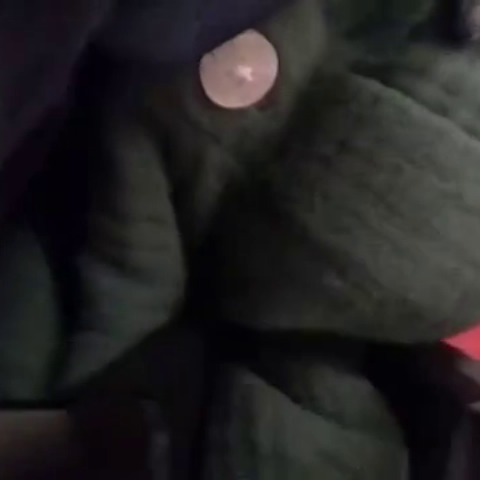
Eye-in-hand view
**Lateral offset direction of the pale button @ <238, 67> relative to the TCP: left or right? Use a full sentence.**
To reach the pale button @ <238, 67>, the hand has to go left.

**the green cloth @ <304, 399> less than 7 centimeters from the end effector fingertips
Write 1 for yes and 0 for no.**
1

